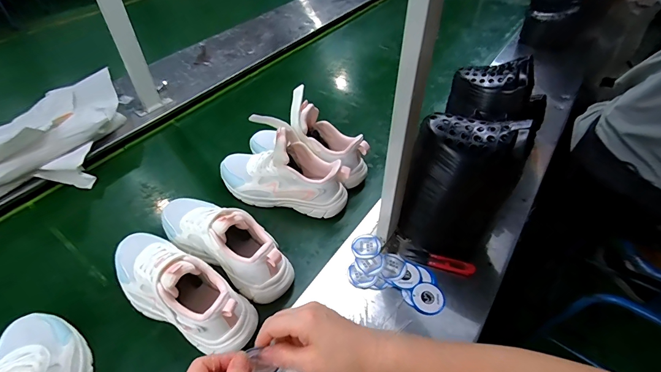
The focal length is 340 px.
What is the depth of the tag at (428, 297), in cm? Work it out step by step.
Opposite edges: (411, 299), (444, 299)
Real size across the line of sight ≈ 4.9 cm
Size in pixels = 444 − 411 = 33 px
Distance = focal length × real size / size in pixels = 340 × 4.9 / 33 = 50.5 cm
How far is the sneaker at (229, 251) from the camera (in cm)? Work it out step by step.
Opposite edges: (161, 201), (285, 293)
Real size across the line of sight ≈ 24.6 cm
Size in pixels = √((285 − 161)² + (293 − 201)²) = 154 px
Distance = focal length × real size / size in pixels = 340 × 24.6 / 154 = 54.3 cm
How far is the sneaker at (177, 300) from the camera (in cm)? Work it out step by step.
Opposite edges: (116, 249), (252, 337)
Real size across the line of sight ≈ 23.4 cm
Size in pixels = √((252 − 116)² + (337 − 249)²) = 162 px
Distance = focal length × real size / size in pixels = 340 × 23.4 / 162 = 49.1 cm
